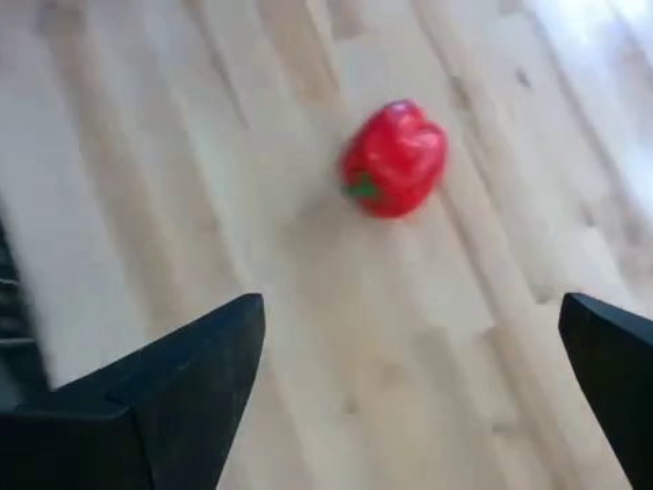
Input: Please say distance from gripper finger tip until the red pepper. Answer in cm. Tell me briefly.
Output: 22 centimeters, roughly.
